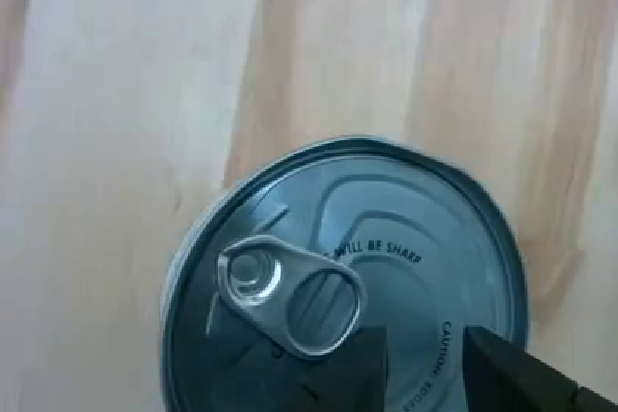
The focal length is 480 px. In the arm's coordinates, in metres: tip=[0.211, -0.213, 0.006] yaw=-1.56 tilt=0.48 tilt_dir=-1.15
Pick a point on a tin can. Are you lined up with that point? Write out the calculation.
Tin can: pixel (345, 309)
Going straight down, the gripper lands at: (413, 336)
Offset right in the image ≈ -0.016 m
Offset up in the image ≈ 0.008 m
Image right, in the arm's axes = (cos(yaw), sin(yaw)) = (cos(-1.56), sin(-1.56)) = (0.011, -1.000)
Image up, in the arm's axes = (-sin(yaw), cos(yaw)) = (1.000, 0.011)
Move = offset right × image right + offset up × image up = -0.016 × (0.011, -1.000) + 0.008 × (1.000, 0.011) = (0.008, 0.016) m
Goal = tip + move = (0.211, -0.213) + (0.008, 0.016) = (0.219, -0.197) m
Distance to move = √(0.008² + 0.016²) = 0.018 m
Lined up (within 0.02 m)? 0.018 < 0.02, so yes
